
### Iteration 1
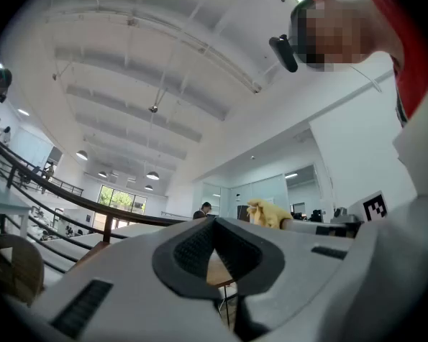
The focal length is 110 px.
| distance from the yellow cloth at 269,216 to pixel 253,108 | 261 centimeters |
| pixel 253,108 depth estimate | 216 centimeters |
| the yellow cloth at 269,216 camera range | 16 centimeters |
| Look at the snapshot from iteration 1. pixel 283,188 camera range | 307 centimeters |
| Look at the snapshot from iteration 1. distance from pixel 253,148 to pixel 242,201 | 289 centimeters |

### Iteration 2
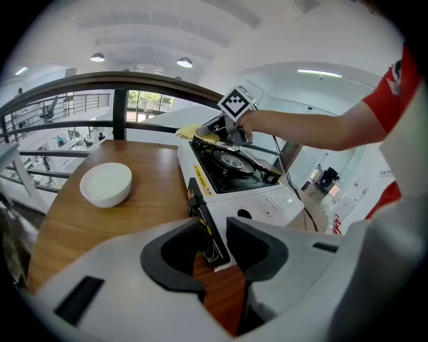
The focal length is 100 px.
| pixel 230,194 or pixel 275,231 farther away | pixel 230,194 |
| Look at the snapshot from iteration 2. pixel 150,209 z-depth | 17 centimeters |
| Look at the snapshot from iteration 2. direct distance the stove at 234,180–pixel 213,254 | 14 centimeters |
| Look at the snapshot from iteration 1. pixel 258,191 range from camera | 383 centimeters |
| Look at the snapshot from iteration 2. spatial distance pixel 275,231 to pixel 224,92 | 396 centimeters |
